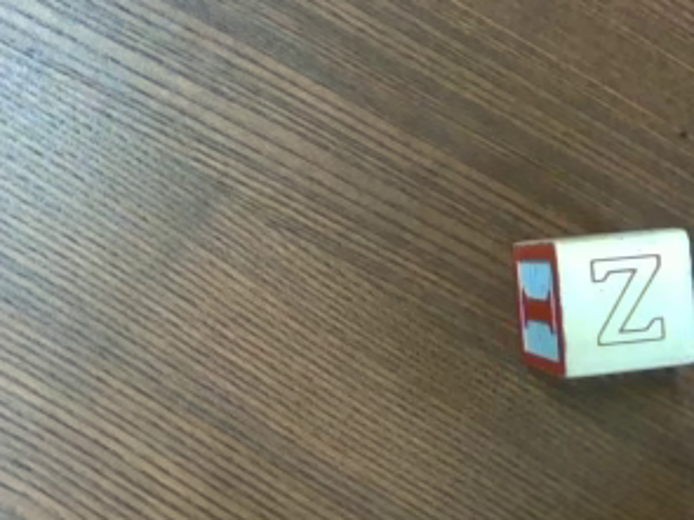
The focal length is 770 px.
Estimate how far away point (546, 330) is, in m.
0.171
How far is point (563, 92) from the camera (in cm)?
19.3
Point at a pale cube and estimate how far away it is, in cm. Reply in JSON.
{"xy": [605, 283], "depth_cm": 16.3}
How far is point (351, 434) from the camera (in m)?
0.191
